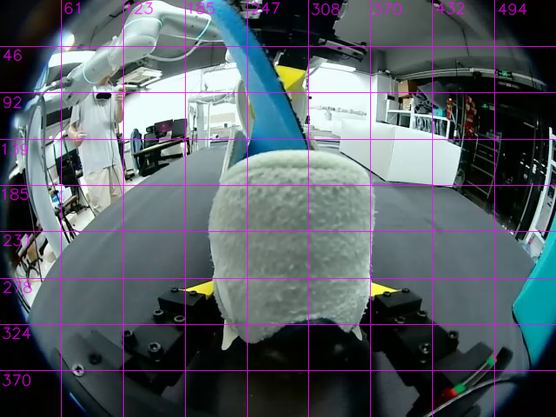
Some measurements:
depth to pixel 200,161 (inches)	22.2
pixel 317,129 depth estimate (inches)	84.5
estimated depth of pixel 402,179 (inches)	15.8
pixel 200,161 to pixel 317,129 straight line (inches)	75.9
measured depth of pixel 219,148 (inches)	30.6
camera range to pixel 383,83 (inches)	139.2
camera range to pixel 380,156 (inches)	16.3
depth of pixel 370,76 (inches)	138.4
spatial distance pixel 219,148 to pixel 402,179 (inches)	30.0
